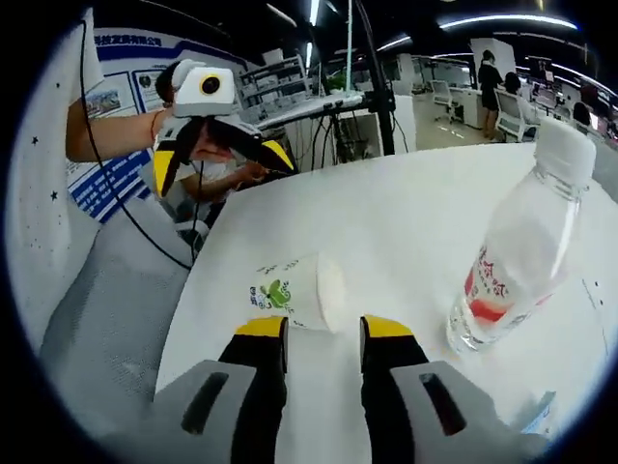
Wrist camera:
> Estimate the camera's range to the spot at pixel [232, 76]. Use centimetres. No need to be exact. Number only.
18
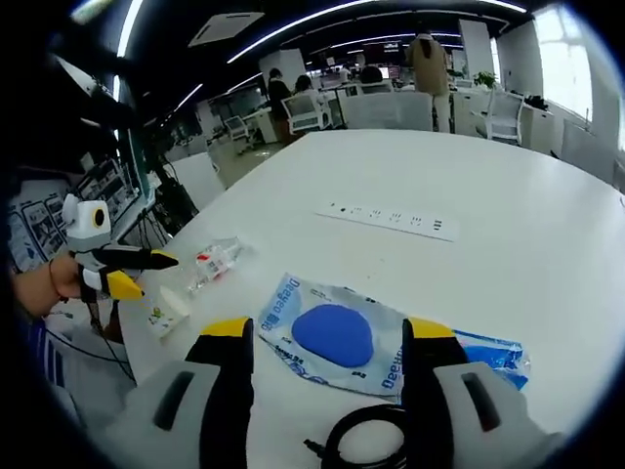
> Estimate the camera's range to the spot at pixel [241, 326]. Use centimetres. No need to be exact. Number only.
9
